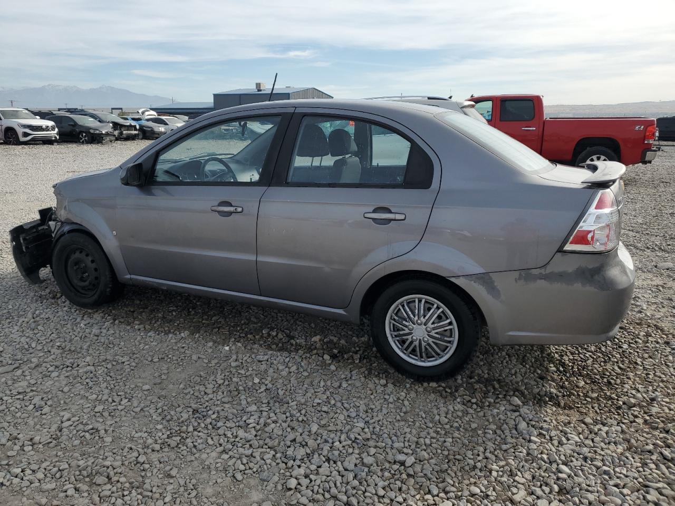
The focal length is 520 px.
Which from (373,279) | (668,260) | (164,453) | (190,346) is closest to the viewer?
(164,453)

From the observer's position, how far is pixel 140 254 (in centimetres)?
419

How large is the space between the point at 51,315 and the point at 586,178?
4298 mm

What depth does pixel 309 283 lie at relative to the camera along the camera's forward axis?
3566 mm

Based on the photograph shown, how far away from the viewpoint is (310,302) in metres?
3.65

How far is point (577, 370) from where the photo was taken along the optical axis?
11.7ft

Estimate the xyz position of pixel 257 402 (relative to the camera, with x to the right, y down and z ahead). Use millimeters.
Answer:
(-496, 931, 3229)

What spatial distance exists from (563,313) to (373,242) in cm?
118

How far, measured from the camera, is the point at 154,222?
13.3 ft

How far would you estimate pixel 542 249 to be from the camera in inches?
114

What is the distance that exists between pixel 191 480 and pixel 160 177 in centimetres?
239

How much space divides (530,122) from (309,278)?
10.8 m

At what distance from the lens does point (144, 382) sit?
346cm

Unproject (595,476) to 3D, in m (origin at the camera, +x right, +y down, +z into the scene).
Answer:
(1.28, 1.11, 2.58)

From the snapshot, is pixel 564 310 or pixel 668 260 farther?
pixel 668 260

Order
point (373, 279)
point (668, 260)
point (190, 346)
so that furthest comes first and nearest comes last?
point (668, 260), point (190, 346), point (373, 279)

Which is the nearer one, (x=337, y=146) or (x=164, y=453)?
(x=164, y=453)

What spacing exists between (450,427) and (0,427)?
101 inches

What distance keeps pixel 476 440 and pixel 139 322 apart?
2884 mm

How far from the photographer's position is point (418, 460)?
8.93ft

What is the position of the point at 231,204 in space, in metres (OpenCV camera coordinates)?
(-0.76, -0.35, 3.71)

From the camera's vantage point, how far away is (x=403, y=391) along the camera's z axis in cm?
333

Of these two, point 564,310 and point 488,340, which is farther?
point 488,340
